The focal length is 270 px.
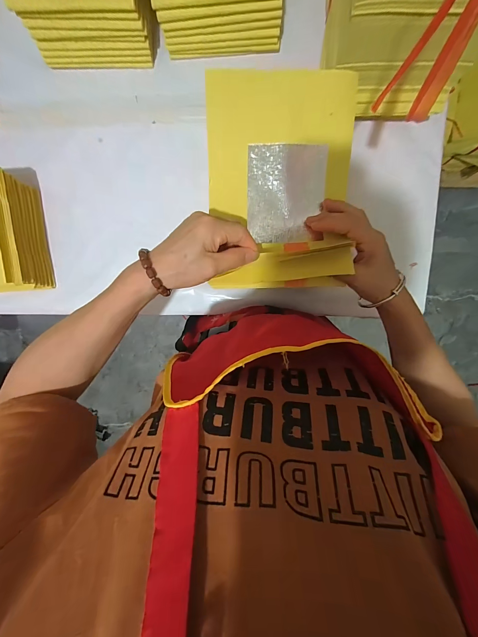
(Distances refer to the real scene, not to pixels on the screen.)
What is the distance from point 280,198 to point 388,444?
26.5 cm

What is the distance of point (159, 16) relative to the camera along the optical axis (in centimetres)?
35.0

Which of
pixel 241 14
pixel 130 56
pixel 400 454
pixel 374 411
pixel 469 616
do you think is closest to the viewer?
pixel 469 616

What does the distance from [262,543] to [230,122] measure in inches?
14.47

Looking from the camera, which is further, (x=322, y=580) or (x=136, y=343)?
(x=136, y=343)

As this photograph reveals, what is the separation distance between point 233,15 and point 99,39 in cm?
18.7

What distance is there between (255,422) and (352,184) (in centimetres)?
42.2

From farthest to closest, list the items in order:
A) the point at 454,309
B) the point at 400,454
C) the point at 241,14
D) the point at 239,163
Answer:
the point at 454,309, the point at 241,14, the point at 239,163, the point at 400,454

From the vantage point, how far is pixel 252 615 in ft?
0.38

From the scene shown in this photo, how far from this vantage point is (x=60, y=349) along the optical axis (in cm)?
26.4

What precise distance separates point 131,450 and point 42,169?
1.629ft

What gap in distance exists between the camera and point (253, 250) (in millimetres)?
280

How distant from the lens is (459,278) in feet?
4.42

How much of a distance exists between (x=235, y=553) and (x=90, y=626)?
0.07 metres

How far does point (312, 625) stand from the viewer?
4.48 inches

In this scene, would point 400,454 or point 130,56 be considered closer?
point 400,454

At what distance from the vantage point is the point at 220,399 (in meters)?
0.20

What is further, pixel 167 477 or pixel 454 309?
pixel 454 309

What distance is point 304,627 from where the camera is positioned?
0.372 feet

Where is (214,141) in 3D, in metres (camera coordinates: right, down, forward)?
(-0.027, -0.198, 0.302)

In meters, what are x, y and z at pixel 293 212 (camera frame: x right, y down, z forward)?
(0.064, -0.124, 0.315)

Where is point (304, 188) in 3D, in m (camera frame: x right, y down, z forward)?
(0.076, -0.150, 0.312)

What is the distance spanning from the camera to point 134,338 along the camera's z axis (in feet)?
4.66
